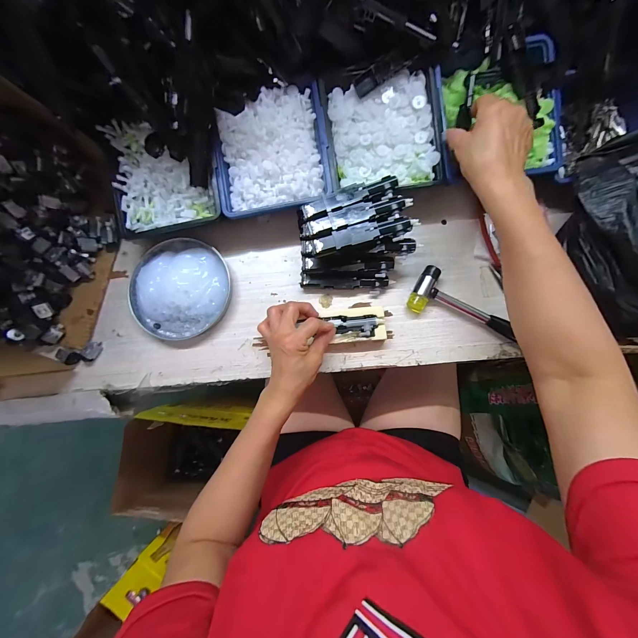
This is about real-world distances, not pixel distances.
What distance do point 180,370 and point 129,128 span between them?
32.8 centimetres

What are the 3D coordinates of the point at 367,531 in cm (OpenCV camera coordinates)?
(4.2, 18.5, 24.3)

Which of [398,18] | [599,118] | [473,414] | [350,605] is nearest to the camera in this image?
[350,605]

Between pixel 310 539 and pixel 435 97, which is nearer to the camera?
pixel 310 539

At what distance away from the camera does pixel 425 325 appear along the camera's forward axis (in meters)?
0.388

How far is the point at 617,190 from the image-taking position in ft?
1.015

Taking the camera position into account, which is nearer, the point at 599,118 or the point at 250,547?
the point at 250,547

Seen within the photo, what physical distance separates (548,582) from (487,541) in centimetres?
4.0

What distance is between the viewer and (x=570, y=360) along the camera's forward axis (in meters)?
0.248

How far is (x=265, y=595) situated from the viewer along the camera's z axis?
0.652 feet

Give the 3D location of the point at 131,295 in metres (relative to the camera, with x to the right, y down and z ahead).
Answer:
(-0.272, -0.034, 0.404)

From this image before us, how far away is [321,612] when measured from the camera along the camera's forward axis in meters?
0.188

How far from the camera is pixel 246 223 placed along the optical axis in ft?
1.345

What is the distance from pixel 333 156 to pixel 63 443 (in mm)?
1629

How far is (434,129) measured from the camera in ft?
1.172

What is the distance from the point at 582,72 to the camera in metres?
0.345

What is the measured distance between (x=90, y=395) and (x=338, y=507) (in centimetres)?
38.0

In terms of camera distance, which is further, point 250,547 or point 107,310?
point 107,310

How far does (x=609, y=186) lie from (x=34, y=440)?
1.830 m

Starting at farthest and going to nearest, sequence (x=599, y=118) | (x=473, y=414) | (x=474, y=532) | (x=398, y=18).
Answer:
1. (x=473, y=414)
2. (x=599, y=118)
3. (x=398, y=18)
4. (x=474, y=532)

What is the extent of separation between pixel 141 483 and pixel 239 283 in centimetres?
67.1

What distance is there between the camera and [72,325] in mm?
419

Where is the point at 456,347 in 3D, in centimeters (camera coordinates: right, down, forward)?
(18.7, 3.9, 38.2)
